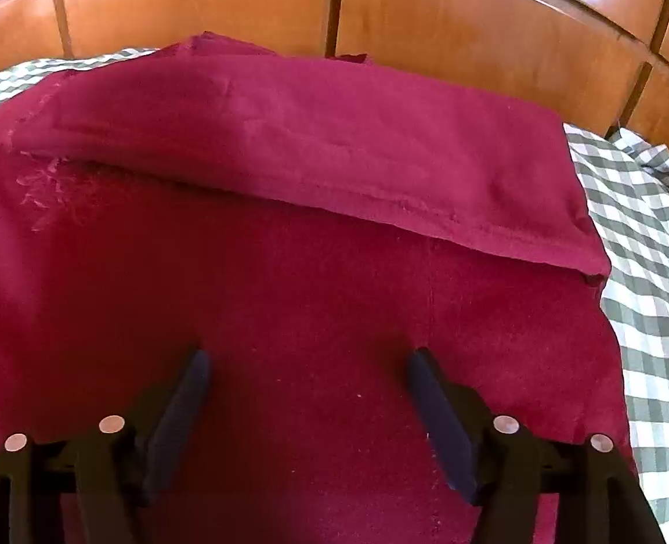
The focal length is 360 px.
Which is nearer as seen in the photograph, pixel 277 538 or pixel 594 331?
pixel 277 538

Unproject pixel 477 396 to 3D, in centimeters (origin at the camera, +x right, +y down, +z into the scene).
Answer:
(3.9, 3.4, 8.8)

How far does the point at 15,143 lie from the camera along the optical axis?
160mm

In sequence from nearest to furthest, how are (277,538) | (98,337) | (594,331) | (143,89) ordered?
(277,538) → (98,337) → (594,331) → (143,89)

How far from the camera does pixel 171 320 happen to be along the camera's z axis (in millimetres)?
120

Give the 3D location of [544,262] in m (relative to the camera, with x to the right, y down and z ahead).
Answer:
(0.099, -0.004, 0.149)

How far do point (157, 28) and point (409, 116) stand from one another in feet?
1.21

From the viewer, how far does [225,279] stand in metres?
0.13

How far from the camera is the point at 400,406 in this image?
0.11 m

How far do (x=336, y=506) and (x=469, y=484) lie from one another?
0.144 ft

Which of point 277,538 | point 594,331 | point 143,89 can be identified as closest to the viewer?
point 277,538

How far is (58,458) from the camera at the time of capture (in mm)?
57

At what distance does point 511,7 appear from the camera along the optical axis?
26.6 cm

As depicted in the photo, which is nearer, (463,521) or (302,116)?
(463,521)

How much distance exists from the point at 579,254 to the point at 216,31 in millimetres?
419

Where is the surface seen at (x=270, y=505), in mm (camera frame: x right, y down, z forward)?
(-17, 69, 88)

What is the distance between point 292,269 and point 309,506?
0.09 m

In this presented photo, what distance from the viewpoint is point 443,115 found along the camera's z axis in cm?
18.5

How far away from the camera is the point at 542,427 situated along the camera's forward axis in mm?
111

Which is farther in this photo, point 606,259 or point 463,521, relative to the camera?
point 606,259

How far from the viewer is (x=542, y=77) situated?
1.040 feet

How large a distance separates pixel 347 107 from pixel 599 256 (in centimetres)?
15.3

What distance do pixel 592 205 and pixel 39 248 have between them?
347 millimetres
